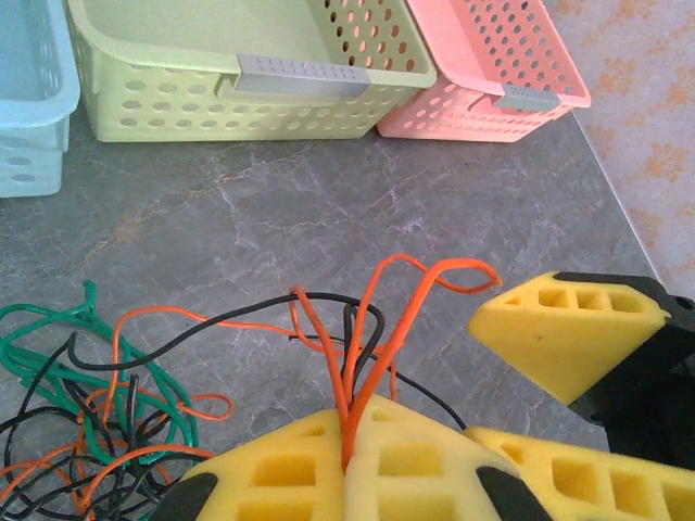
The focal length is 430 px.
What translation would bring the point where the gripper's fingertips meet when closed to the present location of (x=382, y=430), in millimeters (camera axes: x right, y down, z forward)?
(6, -5, -18)

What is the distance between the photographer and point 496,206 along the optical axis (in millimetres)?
406

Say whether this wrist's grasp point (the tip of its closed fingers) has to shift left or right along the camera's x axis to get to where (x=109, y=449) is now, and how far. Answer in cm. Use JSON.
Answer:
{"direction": "left", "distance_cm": 10.5}

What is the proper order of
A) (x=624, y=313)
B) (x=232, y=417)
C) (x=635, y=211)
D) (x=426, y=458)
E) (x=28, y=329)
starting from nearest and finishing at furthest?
(x=426, y=458) < (x=624, y=313) < (x=28, y=329) < (x=232, y=417) < (x=635, y=211)

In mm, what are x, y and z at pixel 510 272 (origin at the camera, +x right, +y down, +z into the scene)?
(151, 10, 382)

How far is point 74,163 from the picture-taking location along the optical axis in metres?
0.23

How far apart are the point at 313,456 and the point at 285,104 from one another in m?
0.22

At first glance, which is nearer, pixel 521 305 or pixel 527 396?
pixel 521 305

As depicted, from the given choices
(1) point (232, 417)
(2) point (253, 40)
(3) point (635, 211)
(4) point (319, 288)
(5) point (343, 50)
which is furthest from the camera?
(3) point (635, 211)

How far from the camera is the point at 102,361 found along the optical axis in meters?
0.20

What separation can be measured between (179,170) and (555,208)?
0.38 meters

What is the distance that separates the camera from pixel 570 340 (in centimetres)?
15.9

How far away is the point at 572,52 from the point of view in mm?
646

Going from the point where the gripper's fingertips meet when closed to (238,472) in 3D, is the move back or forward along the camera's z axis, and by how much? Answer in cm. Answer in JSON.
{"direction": "back", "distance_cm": 2.9}

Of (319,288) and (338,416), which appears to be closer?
(338,416)

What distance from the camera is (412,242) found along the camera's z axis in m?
0.33

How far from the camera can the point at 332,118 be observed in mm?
292

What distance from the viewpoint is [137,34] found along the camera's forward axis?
271mm

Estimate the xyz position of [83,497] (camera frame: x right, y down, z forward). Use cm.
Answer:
(-10.7, 9.7, 17.4)

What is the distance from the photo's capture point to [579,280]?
166mm

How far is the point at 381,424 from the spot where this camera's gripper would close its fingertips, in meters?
0.02

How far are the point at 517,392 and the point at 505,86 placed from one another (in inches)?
9.24

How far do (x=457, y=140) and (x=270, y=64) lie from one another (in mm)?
252

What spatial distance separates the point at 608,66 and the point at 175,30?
60.7 cm

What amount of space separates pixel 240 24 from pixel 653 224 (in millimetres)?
599

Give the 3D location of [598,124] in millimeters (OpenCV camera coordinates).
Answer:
(384, -205, 633)

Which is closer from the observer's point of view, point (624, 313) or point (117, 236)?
point (624, 313)
